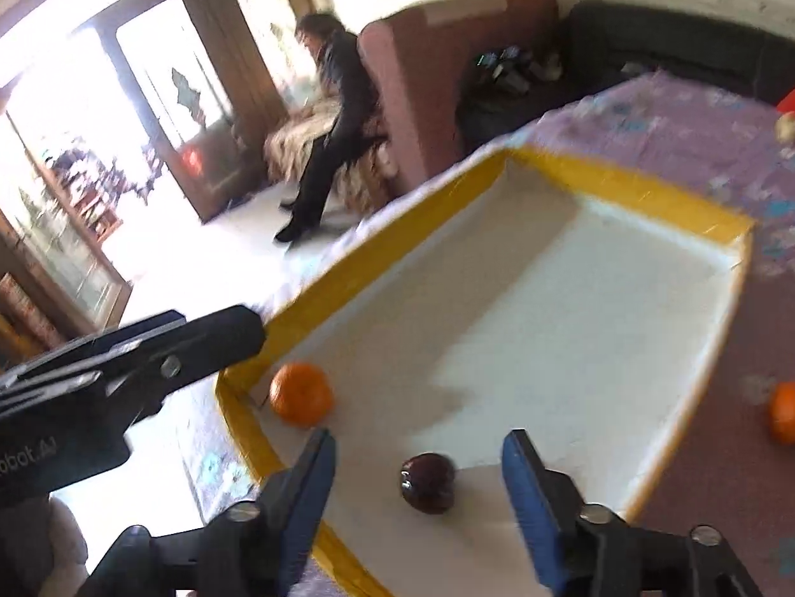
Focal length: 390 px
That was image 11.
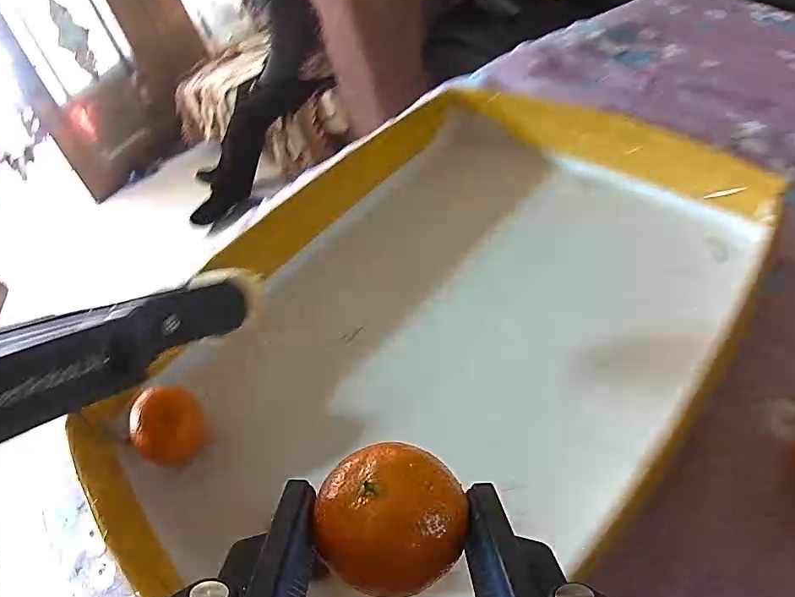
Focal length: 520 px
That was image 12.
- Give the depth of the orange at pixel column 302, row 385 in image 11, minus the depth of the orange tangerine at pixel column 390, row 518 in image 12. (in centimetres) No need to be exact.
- 11 centimeters
